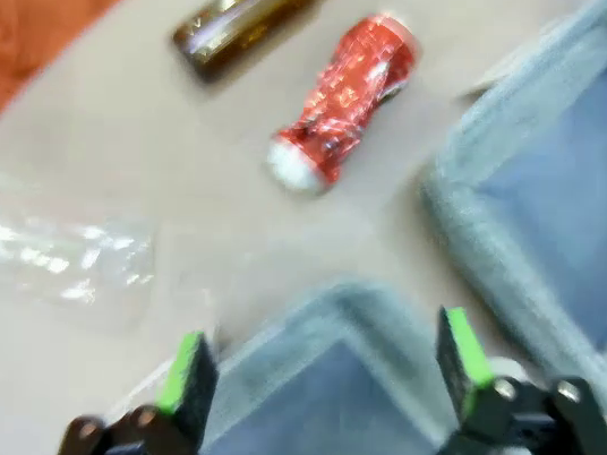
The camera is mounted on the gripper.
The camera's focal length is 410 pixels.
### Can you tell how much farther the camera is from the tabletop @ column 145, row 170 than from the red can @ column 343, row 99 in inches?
roughly 1.8 inches

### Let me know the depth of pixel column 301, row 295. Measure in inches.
roughly 11.1 inches

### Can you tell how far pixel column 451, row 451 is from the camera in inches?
roughly 2.9 inches

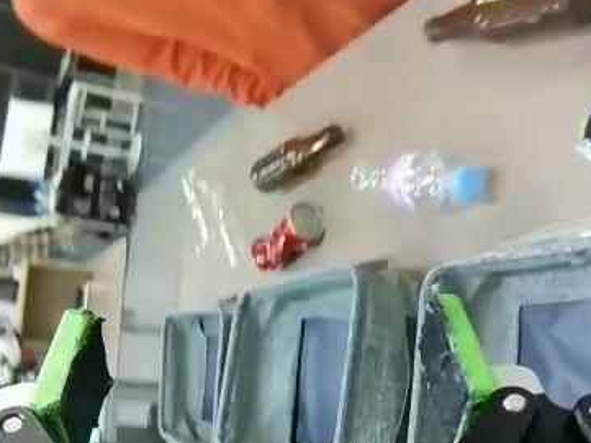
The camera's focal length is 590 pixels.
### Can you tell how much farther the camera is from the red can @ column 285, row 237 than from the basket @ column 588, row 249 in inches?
roughly 16.5 inches

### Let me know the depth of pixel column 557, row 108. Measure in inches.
roughly 18.2 inches

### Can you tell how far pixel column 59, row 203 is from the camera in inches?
roughly 160.8 inches

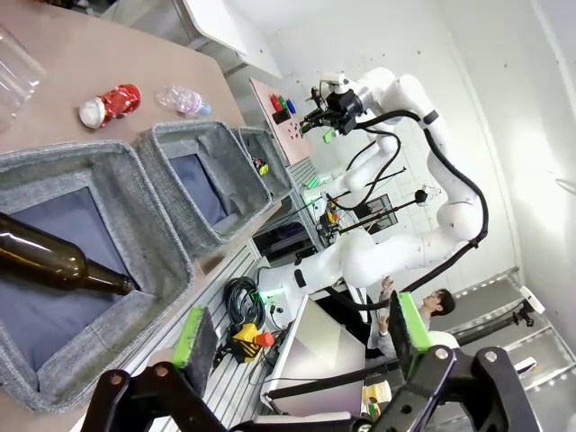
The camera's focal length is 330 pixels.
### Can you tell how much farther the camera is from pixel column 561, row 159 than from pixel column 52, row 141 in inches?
roughly 55.5 inches

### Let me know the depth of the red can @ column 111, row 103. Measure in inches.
roughly 17.2 inches

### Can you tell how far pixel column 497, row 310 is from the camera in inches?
roughly 115.9 inches

